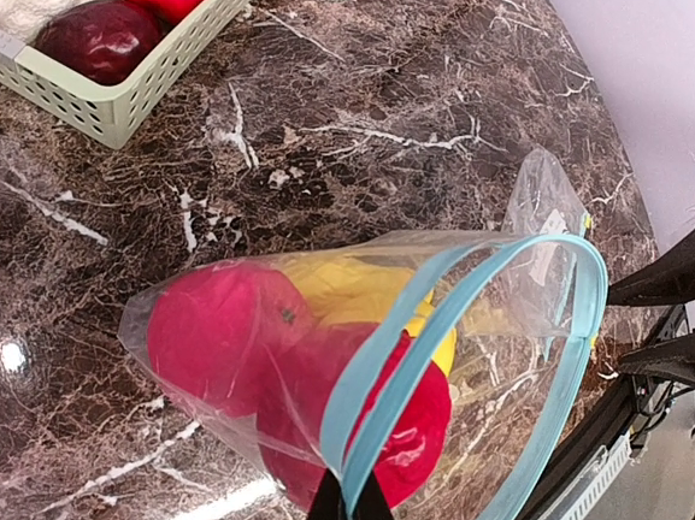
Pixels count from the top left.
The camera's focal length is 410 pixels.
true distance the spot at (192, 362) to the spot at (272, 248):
0.129 metres
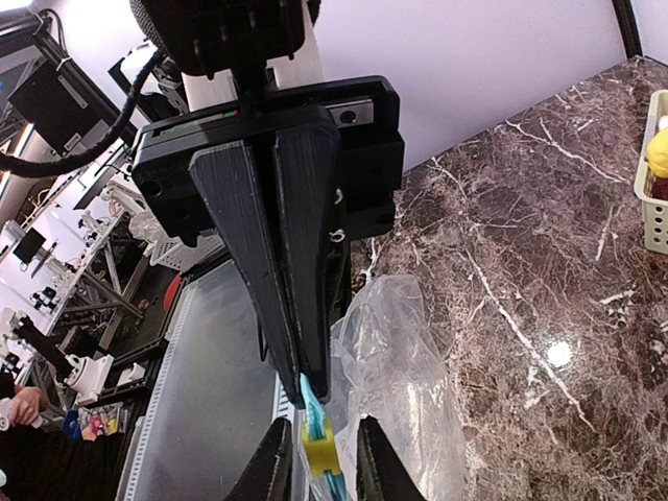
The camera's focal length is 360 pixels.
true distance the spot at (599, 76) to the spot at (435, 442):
0.686 metres
